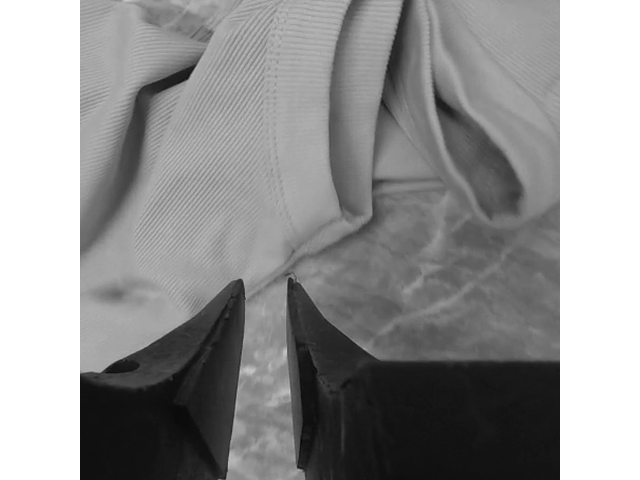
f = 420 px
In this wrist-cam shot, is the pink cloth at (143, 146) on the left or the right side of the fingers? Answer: left
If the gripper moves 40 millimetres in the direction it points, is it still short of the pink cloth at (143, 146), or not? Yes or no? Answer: yes
